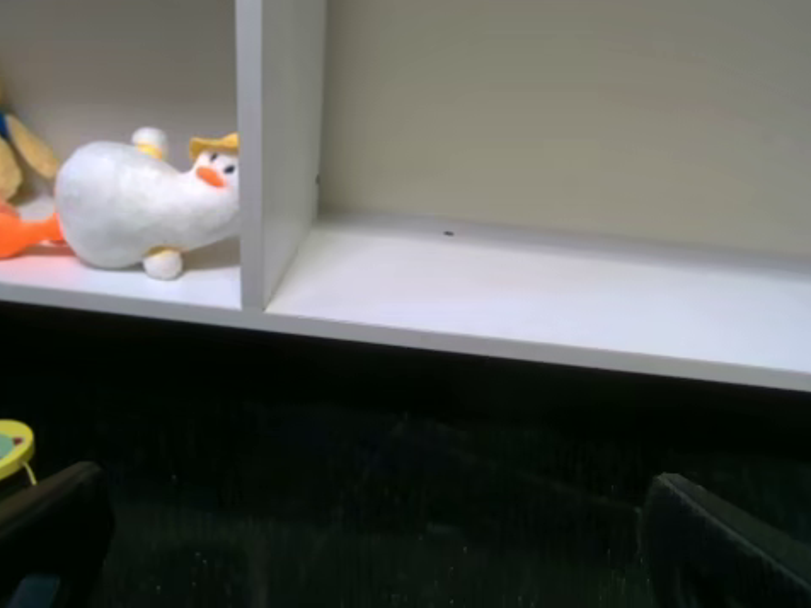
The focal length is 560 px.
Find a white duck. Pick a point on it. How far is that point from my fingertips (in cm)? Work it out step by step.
Where the fingertips would meet: at (382, 472), depth ≈ 9.8 cm
White duck: at (143, 210), depth ≈ 30.8 cm
Ahead = object depth - fingertip depth = 30.8 - 9.8 = 21.0 cm
Right of the fingertips ≈ -13.2 cm
Down from the fingertips ≈ -8.3 cm
Straight-line distance = sqrt(ahead^2 + right^2 + down^2) = sqrt(21.0^2 + (-13.2)^2 + (-8.3)^2) = 26.2 cm
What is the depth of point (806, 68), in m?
0.418
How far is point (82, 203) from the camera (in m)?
0.307
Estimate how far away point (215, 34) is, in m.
0.414
